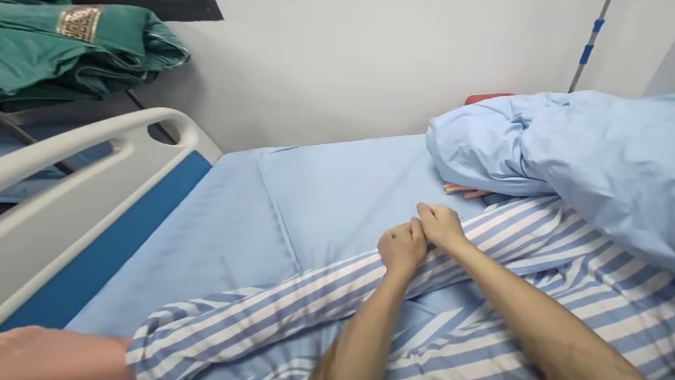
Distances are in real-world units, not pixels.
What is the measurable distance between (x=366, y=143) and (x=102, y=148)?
60.7cm

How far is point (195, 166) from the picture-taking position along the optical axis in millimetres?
955

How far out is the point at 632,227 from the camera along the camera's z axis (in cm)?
25.5

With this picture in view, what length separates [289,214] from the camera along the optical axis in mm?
741

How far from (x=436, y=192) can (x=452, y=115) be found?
0.271 m

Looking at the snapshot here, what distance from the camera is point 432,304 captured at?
475 millimetres

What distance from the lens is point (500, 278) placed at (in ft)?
1.015

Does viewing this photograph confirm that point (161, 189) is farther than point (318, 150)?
No

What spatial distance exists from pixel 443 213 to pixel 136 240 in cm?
64.8

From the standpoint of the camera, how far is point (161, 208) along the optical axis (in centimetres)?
82.6

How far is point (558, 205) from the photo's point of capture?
17.21 inches

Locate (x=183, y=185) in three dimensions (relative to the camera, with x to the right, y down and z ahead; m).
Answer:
(-0.376, -0.028, 0.908)

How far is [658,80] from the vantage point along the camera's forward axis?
0.701 metres

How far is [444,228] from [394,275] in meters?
0.105

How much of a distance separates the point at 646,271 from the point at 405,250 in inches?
13.92

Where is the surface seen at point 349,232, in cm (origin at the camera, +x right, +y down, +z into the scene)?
(3.4, 12.3, 65.9)

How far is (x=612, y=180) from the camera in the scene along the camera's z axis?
0.268 m

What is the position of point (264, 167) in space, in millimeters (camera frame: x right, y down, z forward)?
(-199, -97, 934)

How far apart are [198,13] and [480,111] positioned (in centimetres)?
117.2
